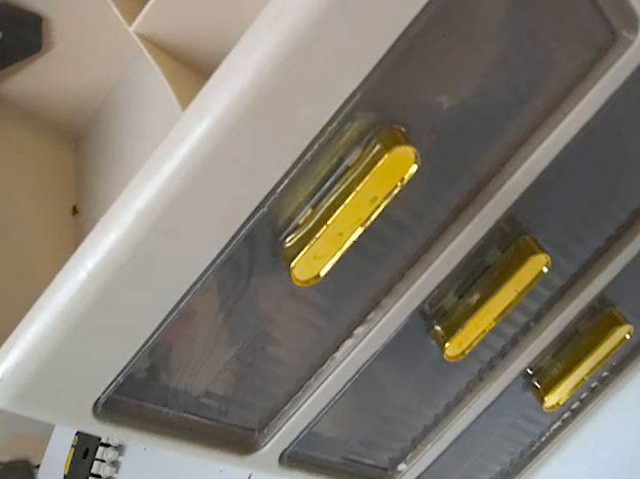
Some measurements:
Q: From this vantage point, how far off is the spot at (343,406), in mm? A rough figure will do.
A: Approx. 240 millimetres.
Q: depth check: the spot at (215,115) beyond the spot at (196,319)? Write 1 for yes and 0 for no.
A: 0
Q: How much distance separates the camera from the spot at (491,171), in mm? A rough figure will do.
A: Approx. 199 millimetres.
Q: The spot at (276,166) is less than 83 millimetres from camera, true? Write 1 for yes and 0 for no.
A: 0
